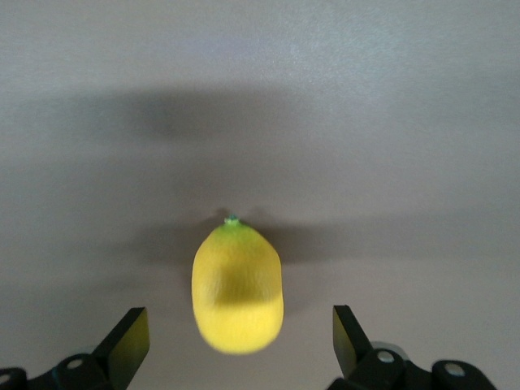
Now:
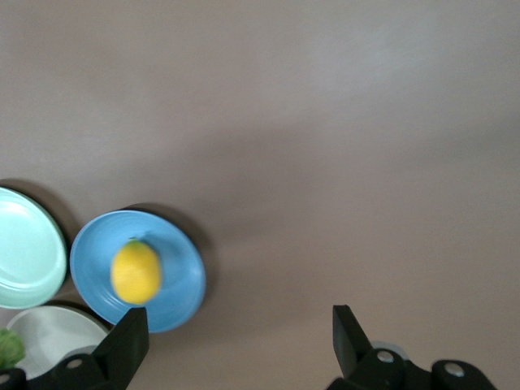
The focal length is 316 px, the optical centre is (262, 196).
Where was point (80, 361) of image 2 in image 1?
on the gripper
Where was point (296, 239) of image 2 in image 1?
[91, 311]
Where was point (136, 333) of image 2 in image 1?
on the gripper
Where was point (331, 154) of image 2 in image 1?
[166, 179]
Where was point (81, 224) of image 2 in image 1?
out of view
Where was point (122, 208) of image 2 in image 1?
out of view
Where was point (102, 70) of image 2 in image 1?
out of view
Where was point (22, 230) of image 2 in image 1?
out of view
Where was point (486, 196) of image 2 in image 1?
[421, 308]
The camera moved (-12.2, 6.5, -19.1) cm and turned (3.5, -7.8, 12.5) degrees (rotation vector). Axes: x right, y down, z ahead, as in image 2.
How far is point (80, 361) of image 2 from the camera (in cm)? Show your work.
Same point in image 1: it moves with the camera, so can't triangulate
Depth ~ 10.3 cm
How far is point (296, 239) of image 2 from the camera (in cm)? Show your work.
Same point in image 1: (91, 311)
Lens distortion: small
Corrected for the turn = (91, 311) rotated by (-3.5, 7.8, -12.5) degrees = (168, 355)
Disparity in x = 168 - 296 = -128 px
Pixels from centre = 168 - 262 = -94 px
Depth = (focal length * move right - pixels from centre * move ahead) / disparity = (316 * (-12.2) - (-94) * (-19.1)) / (-128) = (-3855.2 - 1795.4) / (-128) = -5650.6 / (-128) = 44.1 cm
